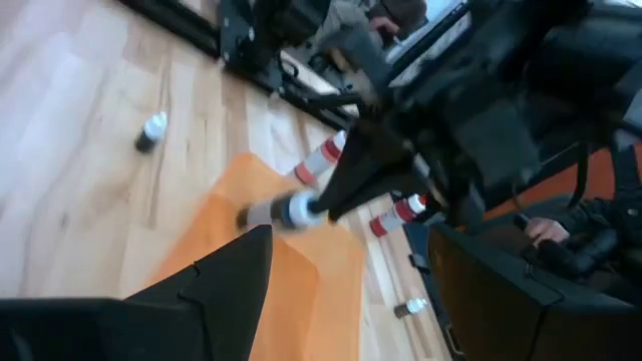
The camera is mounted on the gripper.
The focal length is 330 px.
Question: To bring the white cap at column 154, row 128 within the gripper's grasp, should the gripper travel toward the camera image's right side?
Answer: No

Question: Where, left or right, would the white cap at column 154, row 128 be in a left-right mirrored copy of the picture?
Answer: Right

